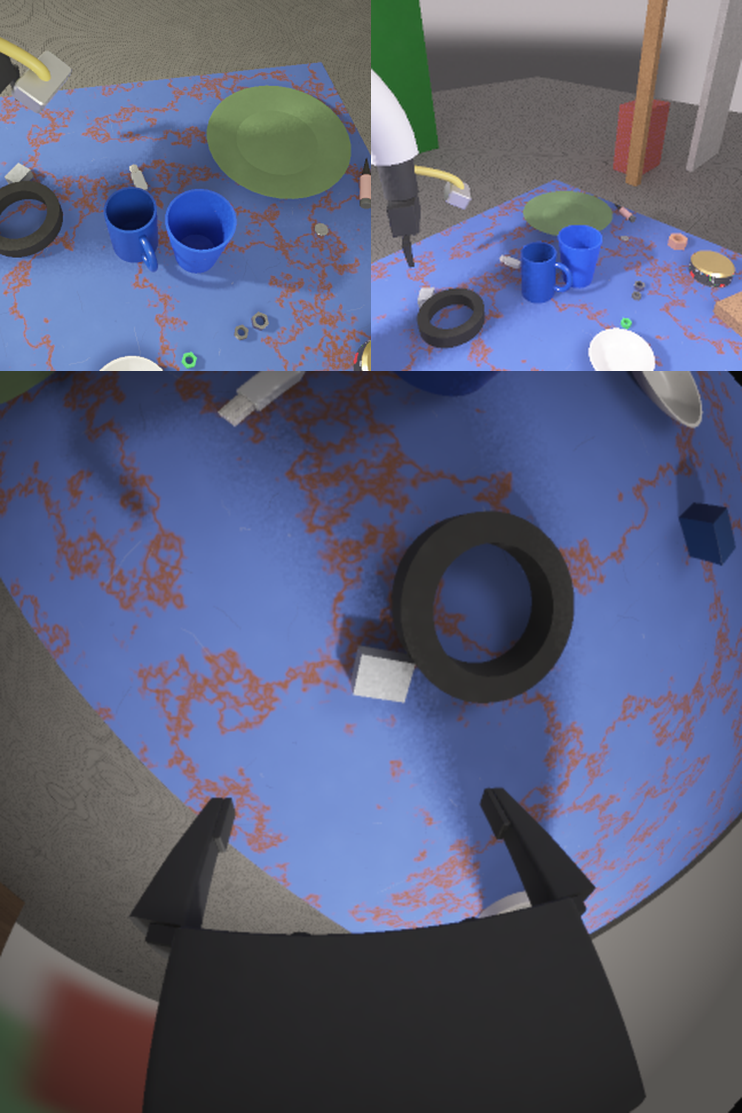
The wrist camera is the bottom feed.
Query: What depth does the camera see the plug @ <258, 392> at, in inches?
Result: 3.6 inches
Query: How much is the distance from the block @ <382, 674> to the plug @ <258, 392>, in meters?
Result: 0.171 meters
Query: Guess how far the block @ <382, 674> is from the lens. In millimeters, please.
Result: 180 millimeters
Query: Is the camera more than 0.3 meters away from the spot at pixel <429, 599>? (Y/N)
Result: N
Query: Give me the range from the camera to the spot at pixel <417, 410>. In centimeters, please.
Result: 11.5 centimeters
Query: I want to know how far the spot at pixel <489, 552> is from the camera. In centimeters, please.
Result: 16.5 centimeters
